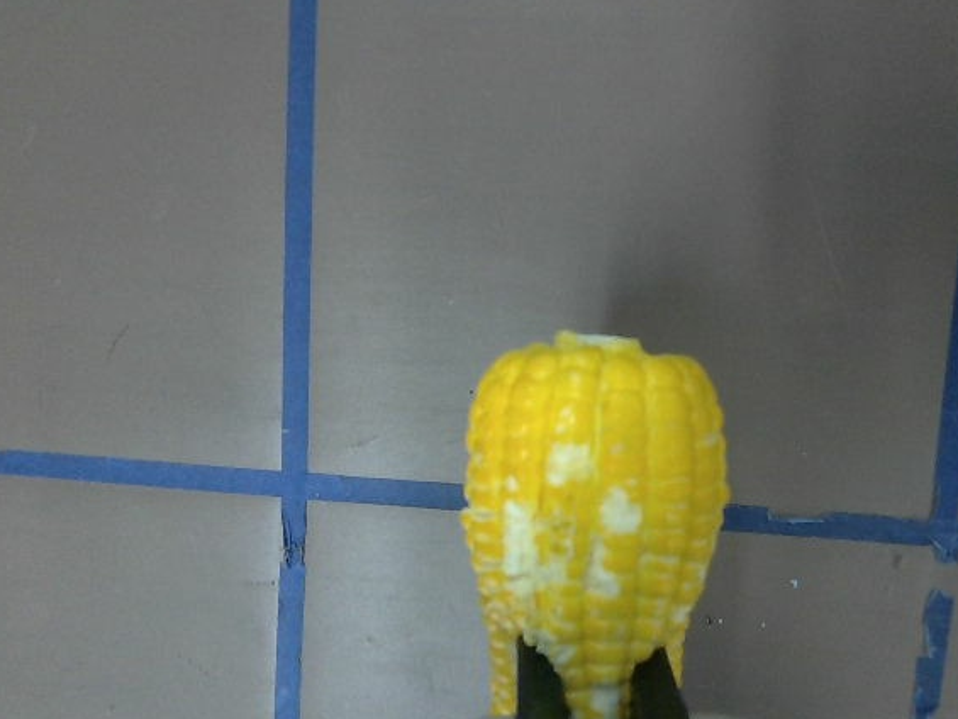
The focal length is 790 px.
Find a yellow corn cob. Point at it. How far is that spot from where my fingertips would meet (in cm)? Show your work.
Where the fingertips would meet: at (587, 685), depth ≈ 16.0 cm
Yellow corn cob: at (595, 477), depth ≈ 13.2 cm
Forward = object depth − fingertip depth = 13.2 − 16.0 = -2.8 cm
Right of the fingertips ≈ -0.1 cm
Down from the fingertips ≈ -4.5 cm
Total distance = √(forward² + right² + down²) = √((-2.8)² + (-0.1)² + (-4.5)²) = 5.3 cm
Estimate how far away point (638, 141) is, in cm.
27.5
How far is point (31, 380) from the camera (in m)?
0.300
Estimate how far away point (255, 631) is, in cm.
30.4
